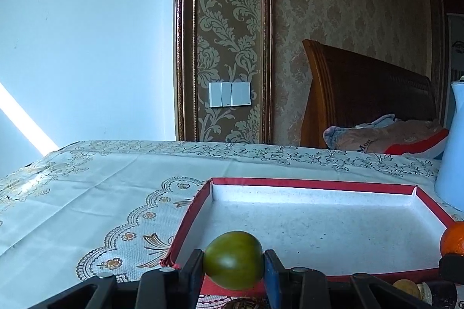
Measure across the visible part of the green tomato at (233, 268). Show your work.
Actual size ≈ 3.2 cm
Edge pixels: (233, 231), (233, 290)
Size in the image = 290 - 231 = 59 px
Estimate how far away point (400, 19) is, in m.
1.635
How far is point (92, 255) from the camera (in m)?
0.281
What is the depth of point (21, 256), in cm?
26.2
